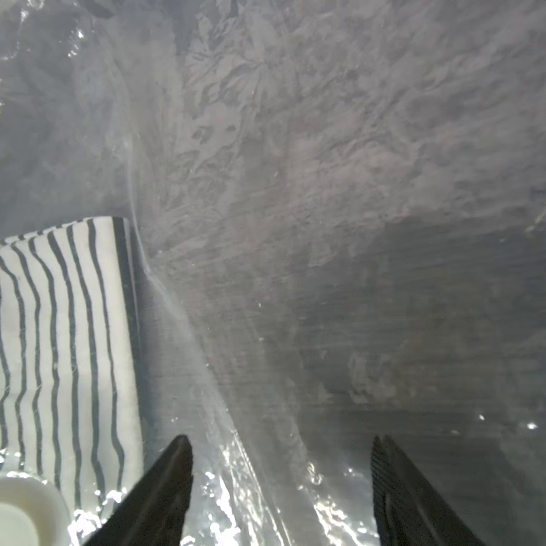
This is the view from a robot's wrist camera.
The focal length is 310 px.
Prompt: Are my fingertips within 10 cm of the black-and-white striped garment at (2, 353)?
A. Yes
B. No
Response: B. No

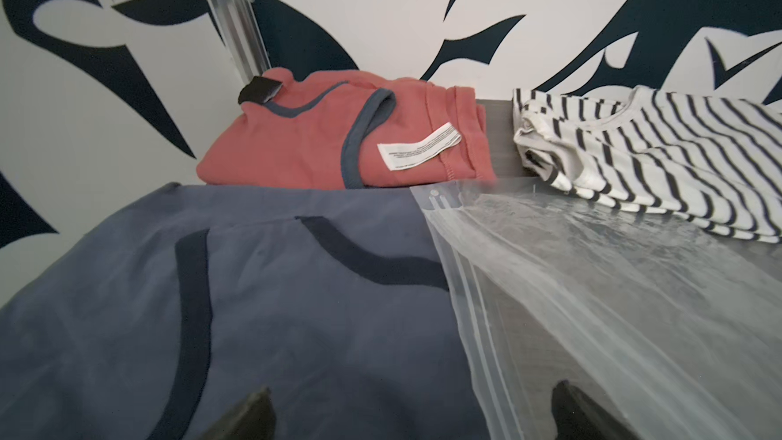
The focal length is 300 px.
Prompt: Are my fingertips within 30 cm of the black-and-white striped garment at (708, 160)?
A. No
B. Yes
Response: A. No

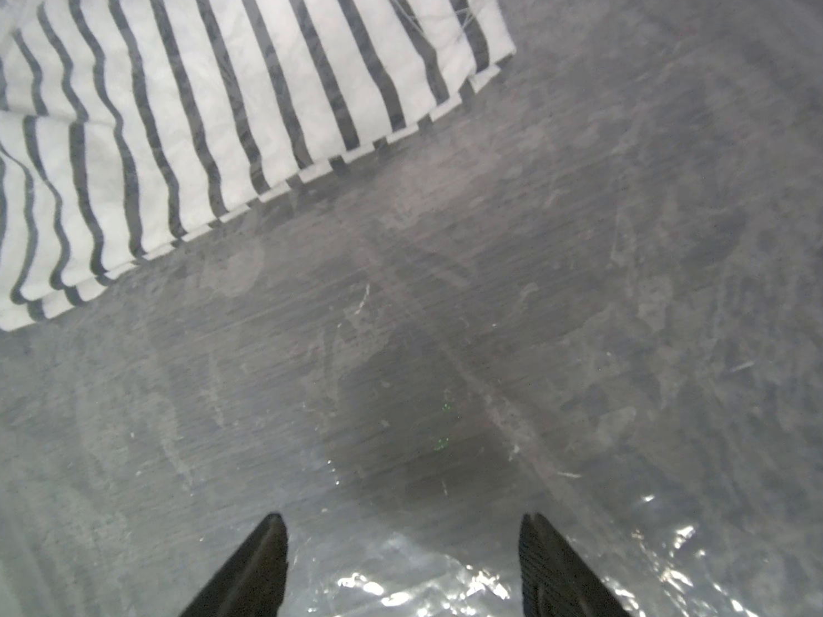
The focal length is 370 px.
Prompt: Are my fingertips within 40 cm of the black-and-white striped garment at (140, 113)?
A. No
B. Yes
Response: B. Yes

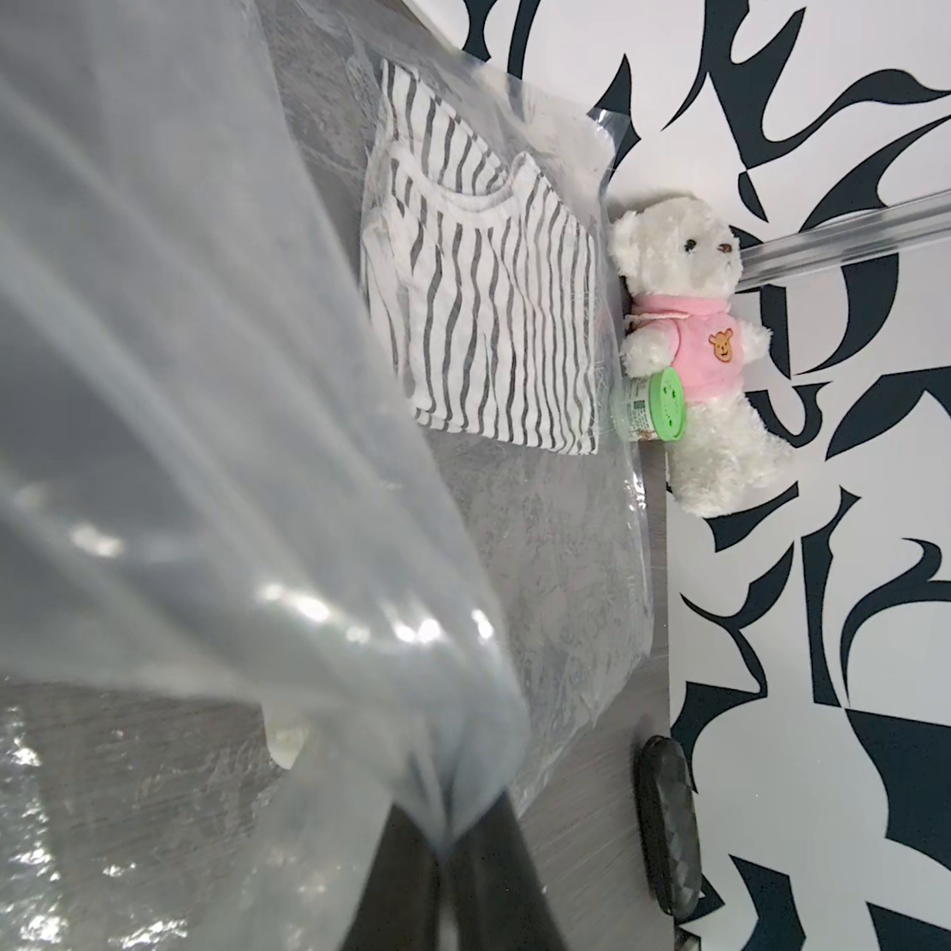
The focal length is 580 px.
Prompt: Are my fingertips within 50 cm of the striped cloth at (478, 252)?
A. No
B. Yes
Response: B. Yes

